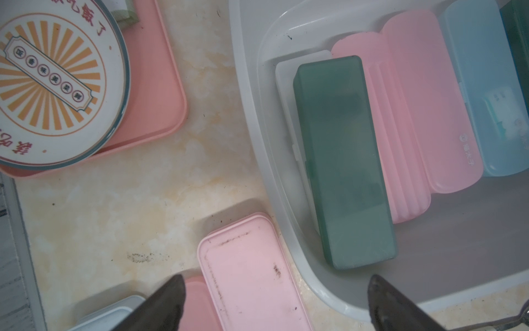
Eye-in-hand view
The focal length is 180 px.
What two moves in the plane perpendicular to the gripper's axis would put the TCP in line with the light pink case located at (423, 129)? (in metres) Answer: right by 0.181 metres, then up by 0.034 metres
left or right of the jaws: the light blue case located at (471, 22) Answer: right
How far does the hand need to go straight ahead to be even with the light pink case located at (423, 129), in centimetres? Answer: 15.5 centimetres
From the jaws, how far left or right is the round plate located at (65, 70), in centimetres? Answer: left by 23.4 centimetres
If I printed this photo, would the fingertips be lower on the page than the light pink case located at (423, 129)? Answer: yes
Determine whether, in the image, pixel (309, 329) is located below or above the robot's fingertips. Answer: below
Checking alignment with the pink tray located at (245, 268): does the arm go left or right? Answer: left
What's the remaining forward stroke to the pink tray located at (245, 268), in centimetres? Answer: 7.4 centimetres
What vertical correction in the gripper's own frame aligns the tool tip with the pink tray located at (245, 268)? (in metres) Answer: down by 0.087 metres
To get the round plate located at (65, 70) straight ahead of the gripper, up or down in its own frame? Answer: up
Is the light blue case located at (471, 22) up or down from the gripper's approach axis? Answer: up
